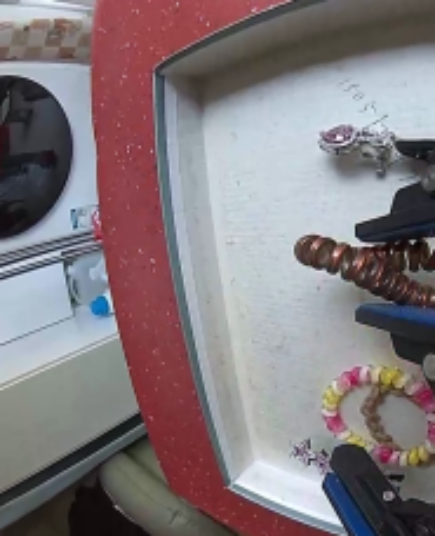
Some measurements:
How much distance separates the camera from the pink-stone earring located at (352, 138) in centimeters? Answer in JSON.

{"answer_cm": 12.6}

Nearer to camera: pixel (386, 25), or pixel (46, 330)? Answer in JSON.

{"answer": "pixel (386, 25)"}

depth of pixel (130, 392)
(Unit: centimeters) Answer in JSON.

{"answer_cm": 94.1}

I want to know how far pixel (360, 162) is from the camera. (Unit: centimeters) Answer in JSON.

{"answer_cm": 13.8}

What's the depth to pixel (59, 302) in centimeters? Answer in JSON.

{"answer_cm": 107.6}

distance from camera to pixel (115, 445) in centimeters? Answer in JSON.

{"answer_cm": 90.1}

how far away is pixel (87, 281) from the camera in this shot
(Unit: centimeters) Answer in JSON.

{"answer_cm": 113.3}

